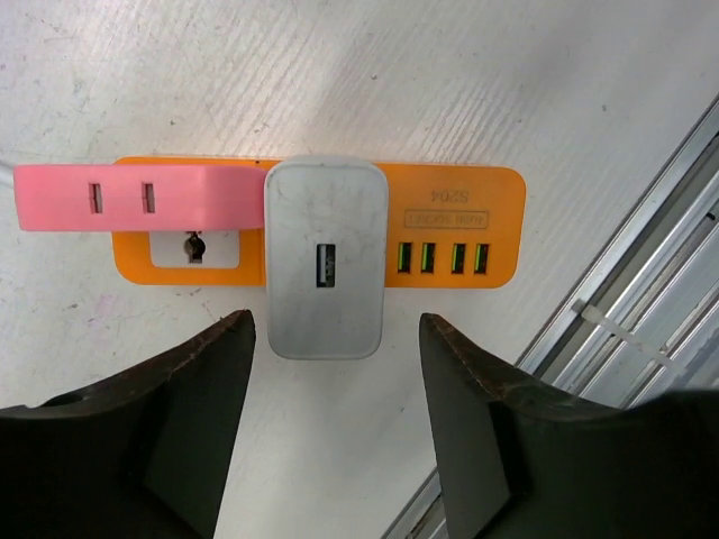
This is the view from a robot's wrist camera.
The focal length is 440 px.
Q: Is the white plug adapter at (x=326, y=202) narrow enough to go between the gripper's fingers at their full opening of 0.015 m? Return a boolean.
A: false
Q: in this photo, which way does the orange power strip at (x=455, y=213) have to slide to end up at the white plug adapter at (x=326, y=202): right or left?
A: left
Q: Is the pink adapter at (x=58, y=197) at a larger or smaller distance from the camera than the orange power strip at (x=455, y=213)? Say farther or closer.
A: closer
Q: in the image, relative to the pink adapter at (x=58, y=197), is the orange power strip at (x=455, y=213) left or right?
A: right
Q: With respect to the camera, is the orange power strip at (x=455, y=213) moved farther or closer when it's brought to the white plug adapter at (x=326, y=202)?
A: closer
